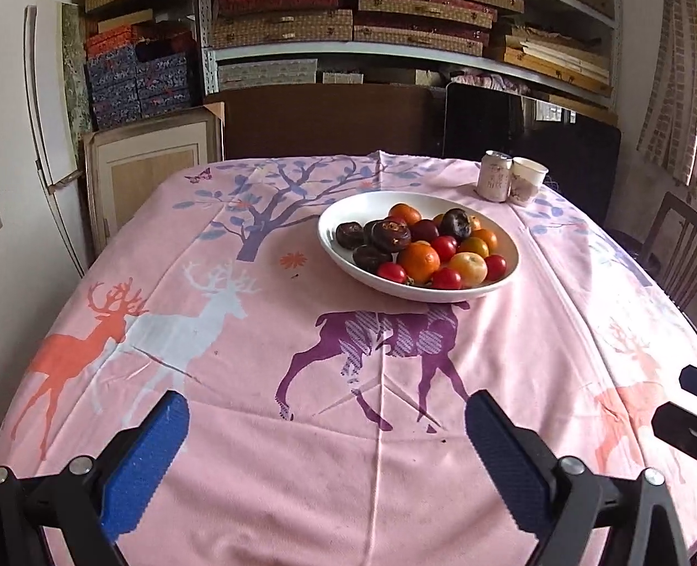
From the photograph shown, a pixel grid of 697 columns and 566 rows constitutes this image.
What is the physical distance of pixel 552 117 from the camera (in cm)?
114.7

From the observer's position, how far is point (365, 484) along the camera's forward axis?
202mm

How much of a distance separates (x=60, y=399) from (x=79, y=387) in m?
0.023

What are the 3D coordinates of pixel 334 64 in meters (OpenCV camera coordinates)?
(-0.043, -0.918, 1.214)

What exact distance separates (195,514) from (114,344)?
7.72 inches

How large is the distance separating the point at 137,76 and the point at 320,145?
89.9 cm

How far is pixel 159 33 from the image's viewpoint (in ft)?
3.683

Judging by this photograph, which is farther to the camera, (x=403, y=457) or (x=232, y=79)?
(x=232, y=79)

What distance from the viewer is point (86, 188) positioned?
1111mm

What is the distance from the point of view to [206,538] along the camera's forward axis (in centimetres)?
15.6

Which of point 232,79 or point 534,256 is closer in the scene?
point 534,256

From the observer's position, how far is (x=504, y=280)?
0.335m

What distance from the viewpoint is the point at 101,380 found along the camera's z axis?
0.786 ft

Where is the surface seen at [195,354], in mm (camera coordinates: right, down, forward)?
(-140, 65, 283)

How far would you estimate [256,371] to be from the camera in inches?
10.93

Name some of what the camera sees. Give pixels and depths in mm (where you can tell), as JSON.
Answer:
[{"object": "white bowl", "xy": [331, 238]}, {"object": "counter", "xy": [276, 489], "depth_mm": 194}, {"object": "pale yellow fruit", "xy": [468, 267], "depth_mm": 354}, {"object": "paper cup", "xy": [527, 180], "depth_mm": 569}, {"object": "can", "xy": [494, 183], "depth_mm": 590}]

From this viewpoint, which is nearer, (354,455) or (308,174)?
(354,455)

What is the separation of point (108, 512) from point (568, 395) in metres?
0.337
